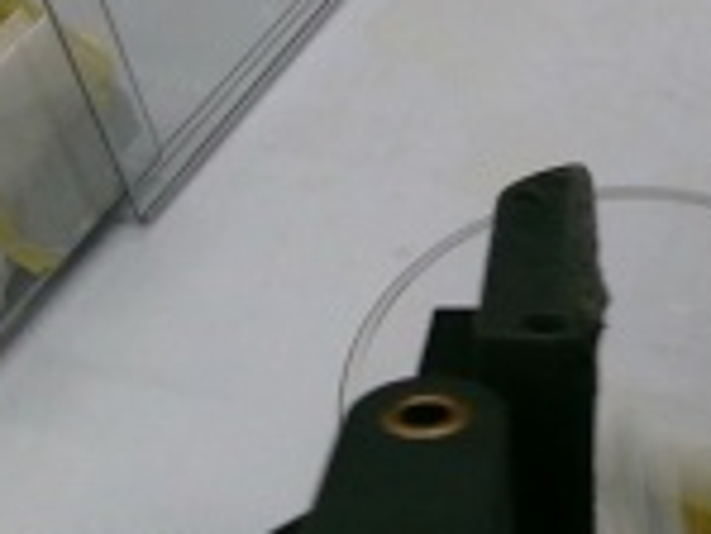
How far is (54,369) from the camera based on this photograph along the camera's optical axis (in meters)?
0.283

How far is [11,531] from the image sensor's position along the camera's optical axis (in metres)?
0.249

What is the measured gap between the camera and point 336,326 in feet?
0.899

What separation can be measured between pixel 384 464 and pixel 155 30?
255mm

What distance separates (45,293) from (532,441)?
9.68 inches

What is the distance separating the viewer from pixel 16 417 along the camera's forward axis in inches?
10.77

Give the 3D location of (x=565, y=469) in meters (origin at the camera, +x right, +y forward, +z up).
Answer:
(0.016, 0.077, -0.015)

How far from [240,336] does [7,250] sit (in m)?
0.062

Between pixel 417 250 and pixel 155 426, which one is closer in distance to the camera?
pixel 155 426

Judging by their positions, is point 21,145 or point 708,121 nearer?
point 21,145

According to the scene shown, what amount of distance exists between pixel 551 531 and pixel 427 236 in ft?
0.707

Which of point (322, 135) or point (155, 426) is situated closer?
point (155, 426)

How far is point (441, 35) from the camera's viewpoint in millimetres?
364

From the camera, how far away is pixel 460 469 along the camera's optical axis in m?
0.065

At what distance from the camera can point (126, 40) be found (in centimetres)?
29.3

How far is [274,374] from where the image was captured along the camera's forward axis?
267mm

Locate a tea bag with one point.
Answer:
[684,522]

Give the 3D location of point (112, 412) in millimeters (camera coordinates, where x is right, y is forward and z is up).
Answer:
(-56, 268, -35)
